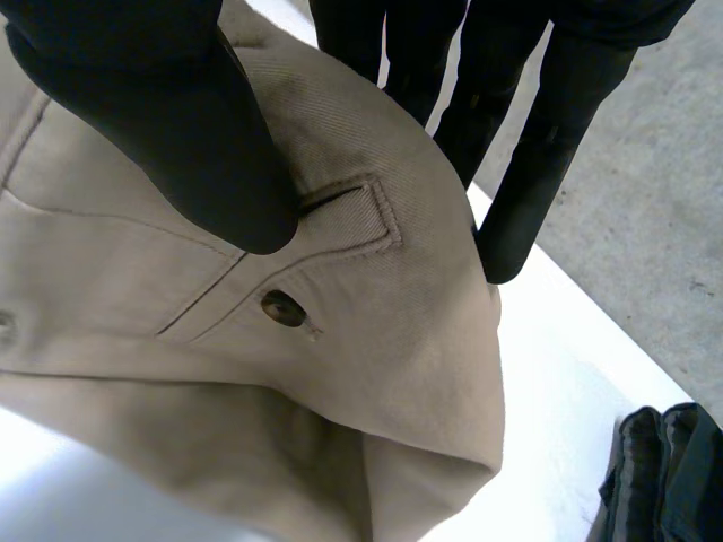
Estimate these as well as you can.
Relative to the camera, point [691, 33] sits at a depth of 0.505 m.
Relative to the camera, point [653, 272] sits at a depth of 0.598 m.
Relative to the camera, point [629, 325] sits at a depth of 0.633 m.
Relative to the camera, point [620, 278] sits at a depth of 0.624 m.
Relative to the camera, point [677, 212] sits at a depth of 0.562 m.
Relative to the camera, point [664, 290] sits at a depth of 0.593 m.
